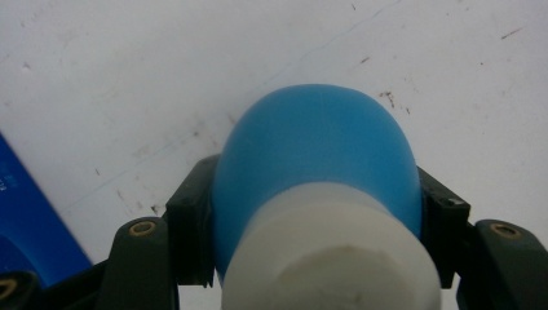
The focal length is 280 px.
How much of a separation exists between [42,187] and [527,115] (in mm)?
404

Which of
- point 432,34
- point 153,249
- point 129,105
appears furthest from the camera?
point 129,105

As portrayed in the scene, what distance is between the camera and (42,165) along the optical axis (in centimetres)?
24.1

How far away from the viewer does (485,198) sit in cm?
22.6

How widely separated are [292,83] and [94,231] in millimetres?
216

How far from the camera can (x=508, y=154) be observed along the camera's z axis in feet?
0.720

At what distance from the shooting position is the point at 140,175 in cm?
23.8

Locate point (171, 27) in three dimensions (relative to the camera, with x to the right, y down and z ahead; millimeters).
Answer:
(-80, -100, 217)

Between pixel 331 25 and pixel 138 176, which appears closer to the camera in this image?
pixel 331 25

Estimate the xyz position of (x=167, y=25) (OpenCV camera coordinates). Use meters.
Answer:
(-0.083, -0.101, 0.217)

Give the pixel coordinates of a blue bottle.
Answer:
(317, 155)

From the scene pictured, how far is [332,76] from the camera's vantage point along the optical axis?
217 mm

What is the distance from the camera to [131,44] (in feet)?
0.725

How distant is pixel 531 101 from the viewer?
0.212 meters

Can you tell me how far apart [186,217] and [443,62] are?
0.730ft

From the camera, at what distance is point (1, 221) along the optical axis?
204mm

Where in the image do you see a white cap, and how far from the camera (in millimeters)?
(330, 252), 52 millimeters

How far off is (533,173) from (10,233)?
402 millimetres

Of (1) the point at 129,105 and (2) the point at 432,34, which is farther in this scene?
(1) the point at 129,105
